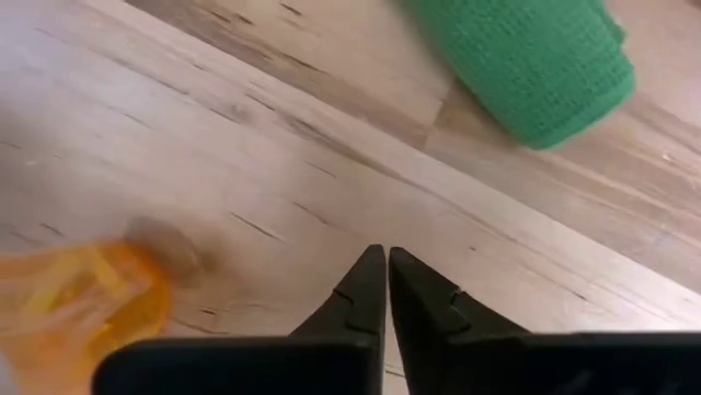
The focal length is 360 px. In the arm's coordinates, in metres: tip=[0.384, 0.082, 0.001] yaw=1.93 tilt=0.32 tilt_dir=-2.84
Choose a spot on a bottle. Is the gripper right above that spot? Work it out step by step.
Bottle: pixel (76, 296)
Where the gripper would land: (388, 252)
Gap right in the image ≈ -0.086 m
Gap up in the image ≈ -0.008 m
Image right, in the arm's axes = (cos(yaw), sin(yaw)) = (cos(1.93), sin(1.93)) = (-0.352, 0.936)
Image up, in the arm's axes = (-sin(yaw), cos(yaw)) = (-0.936, -0.352)
Move = gap right · image right + gap up · image up = -0.086 · (-0.352, 0.936) + (-0.008) · (-0.936, -0.352) = (0.038, -0.078) m
Goal = tip + move = (0.384, 0.082) + (0.038, -0.078) = (0.422, 0.004) m
Distance to move = √(0.038² + (-0.078)²) = 0.087 m
Lined up (within 0.02 m)? 0.087 ≥ 0.02, so no
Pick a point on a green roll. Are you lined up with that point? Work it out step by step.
Green roll: pixel (526, 55)
Where the gripper would land: (388, 252)
Gap right in the image ≈ 0.034 m
Gap up in the image ≈ 0.058 m
Image right, in the arm's axes = (cos(yaw), sin(yaw)) = (cos(1.93), sin(1.93)) = (-0.352, 0.936)
Image up, in the arm's axes = (-sin(yaw), cos(yaw)) = (-0.936, -0.352)
Move = gap right · image right + gap up · image up = 0.034 · (-0.352, 0.936) + 0.058 · (-0.936, -0.352) = (-0.066, 0.011) m
Goal = tip + move = (0.384, 0.082) + (-0.066, 0.011) = (0.318, 0.093) m
Distance to move = √((-0.066)² + 0.011²) = 0.067 m
Lined up (within 0.02 m)? 0.067 ≥ 0.02, so no
